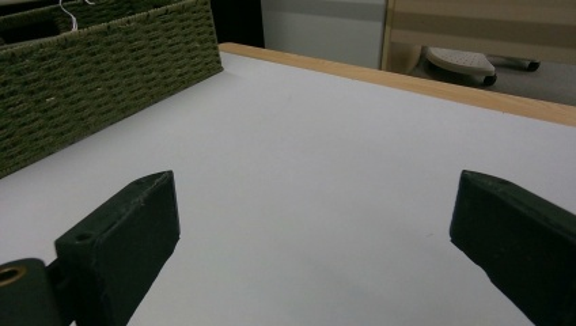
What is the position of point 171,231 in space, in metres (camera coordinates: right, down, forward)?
(-0.034, 0.020, 0.086)

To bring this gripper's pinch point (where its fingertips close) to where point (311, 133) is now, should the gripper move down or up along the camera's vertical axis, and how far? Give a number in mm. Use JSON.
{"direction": "up", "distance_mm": 40}

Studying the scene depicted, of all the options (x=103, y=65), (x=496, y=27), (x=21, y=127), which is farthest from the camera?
(x=496, y=27)

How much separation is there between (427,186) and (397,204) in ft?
0.121

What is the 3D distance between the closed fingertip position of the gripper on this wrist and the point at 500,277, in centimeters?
6.4

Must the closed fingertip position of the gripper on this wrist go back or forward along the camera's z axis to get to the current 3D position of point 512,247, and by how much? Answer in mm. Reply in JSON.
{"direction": "back", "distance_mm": 40}

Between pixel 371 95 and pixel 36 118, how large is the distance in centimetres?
41.3

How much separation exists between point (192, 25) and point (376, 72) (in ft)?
1.026

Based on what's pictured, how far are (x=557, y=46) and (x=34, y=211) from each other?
152.3cm

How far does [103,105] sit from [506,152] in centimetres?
47.6

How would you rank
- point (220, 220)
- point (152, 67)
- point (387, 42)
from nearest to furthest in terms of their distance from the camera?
point (220, 220) < point (152, 67) < point (387, 42)

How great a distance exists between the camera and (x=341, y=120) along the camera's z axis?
366 millimetres

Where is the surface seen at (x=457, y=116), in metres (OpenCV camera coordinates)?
(0.202, -0.055, 0.349)

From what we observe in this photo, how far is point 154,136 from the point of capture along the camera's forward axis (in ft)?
1.227

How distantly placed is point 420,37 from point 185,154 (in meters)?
1.342

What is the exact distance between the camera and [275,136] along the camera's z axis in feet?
1.149

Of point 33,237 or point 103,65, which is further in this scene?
point 103,65

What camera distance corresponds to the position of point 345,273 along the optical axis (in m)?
0.208

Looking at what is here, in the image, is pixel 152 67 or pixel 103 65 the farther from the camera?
pixel 152 67

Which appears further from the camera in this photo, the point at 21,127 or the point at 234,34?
the point at 234,34

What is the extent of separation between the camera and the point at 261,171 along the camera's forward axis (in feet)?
0.993

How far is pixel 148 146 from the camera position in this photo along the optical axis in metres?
0.358

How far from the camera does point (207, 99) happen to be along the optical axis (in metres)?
0.440

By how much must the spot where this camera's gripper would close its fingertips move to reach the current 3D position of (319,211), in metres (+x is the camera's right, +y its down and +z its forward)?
(0.019, 0.035, 0.143)

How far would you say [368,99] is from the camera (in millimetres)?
398

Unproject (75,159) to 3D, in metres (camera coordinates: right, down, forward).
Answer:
(-0.252, -0.004, 0.348)

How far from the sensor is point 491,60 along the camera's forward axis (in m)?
1.785
